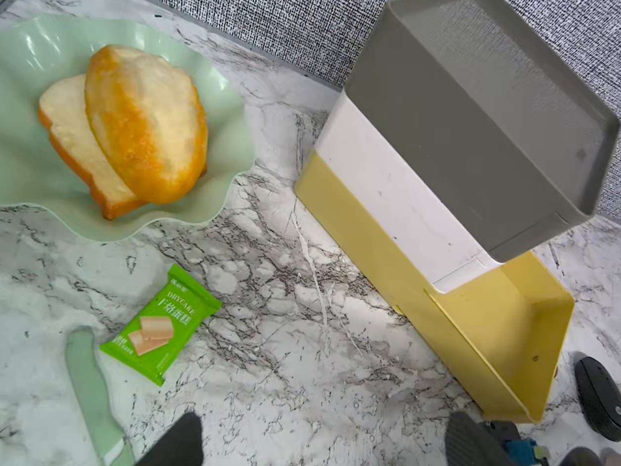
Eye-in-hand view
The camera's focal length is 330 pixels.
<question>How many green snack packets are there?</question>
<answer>There is one green snack packet.</answer>
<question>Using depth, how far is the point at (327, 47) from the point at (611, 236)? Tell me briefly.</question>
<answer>About 66.0 cm.</answer>
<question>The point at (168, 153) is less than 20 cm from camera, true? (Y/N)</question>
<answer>N</answer>
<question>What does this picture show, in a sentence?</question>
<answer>It shows a marble-patterned tabletop with bread in a green bowl, a green snack packet, and a grey, white and yellow storage box with its yellow part pulled out.</answer>
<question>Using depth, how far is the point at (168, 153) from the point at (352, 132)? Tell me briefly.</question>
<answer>About 15.7 cm apart.</answer>
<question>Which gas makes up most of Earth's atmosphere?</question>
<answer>Nitrogen</answer>
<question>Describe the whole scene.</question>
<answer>A marble-patterned surface holds a wavy-edged pale green bowl with bread in it, a small green snack packet and a pale green object with a handle-like shape. To the right is a box with grey, white and yellow layers, with the yellow part sticking out. A black computer mouse sits near the right edge, and dark gripper parts show along the bottom.</answer>
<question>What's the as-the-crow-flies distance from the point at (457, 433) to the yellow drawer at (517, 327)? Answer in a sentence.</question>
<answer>They're about 44.0 cm apart.</answer>
